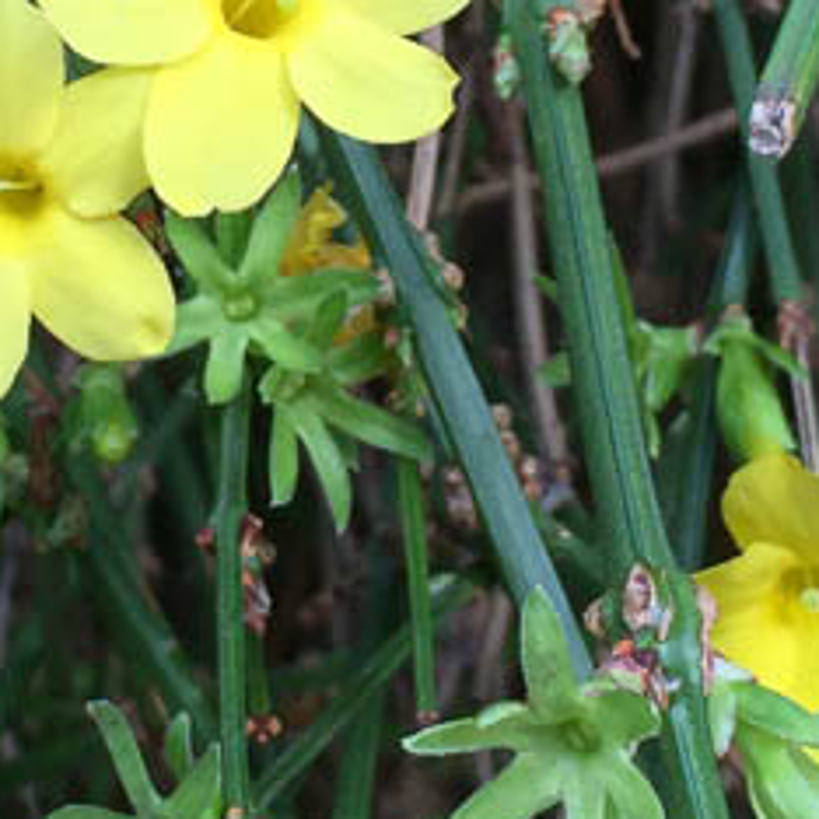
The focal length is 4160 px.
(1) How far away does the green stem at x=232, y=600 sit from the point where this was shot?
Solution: It's 29.5cm away.
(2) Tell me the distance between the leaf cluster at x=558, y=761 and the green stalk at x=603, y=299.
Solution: I'd say 3.5cm.
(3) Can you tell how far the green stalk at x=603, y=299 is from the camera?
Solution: Depth: 28.0cm.
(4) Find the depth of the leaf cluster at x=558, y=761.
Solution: 26.0cm, roughly.
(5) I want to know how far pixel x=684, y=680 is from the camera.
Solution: Its depth is about 26.3cm.
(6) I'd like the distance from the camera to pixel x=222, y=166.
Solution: Roughly 26.2cm from the viewpoint.
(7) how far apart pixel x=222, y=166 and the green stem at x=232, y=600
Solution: My estimate is 4.6cm.
